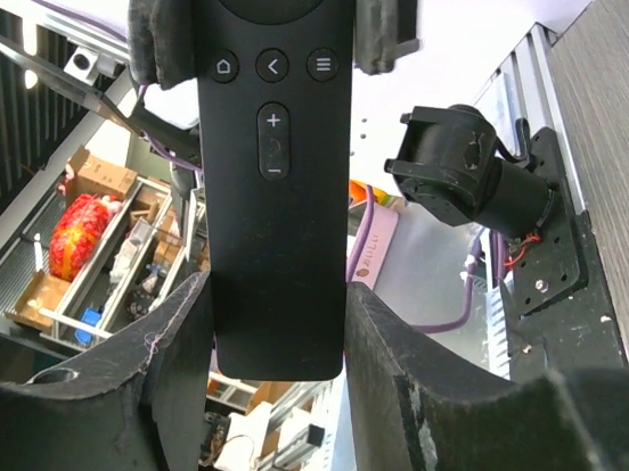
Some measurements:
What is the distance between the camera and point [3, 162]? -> 375.6 centimeters
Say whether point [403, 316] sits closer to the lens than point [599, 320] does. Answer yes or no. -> No
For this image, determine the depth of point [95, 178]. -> 396.9 centimeters
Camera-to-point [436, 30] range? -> 66.5 centimeters
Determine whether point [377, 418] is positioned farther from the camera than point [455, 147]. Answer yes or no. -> No
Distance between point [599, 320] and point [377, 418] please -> 33.8 centimeters
